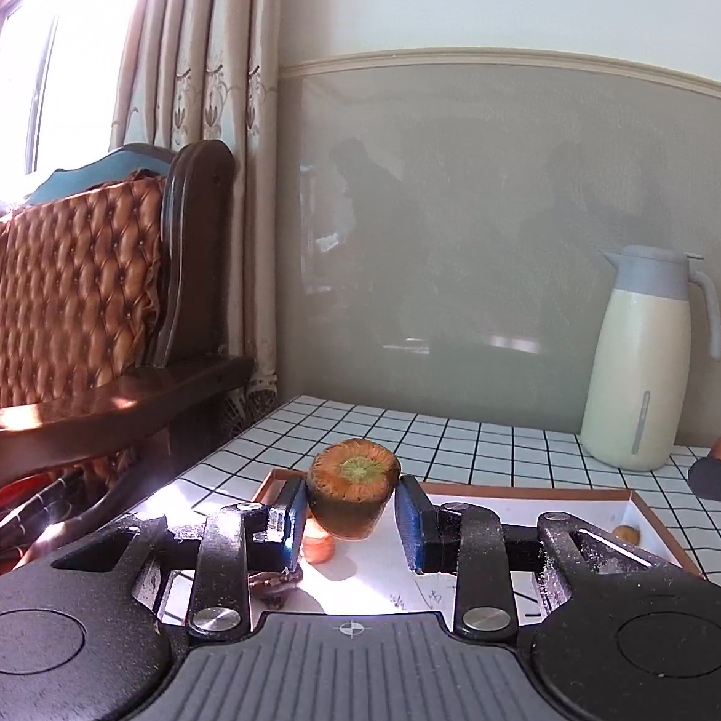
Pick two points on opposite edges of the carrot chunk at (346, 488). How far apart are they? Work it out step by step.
True span ≈ 3.4 cm
Opposite edges: (325, 530), (371, 441)
Apparent span = √((371 - 325)² + (530 - 441)²) = 100 px
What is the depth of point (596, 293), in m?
0.588
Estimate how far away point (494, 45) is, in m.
0.555
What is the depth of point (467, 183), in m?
0.616
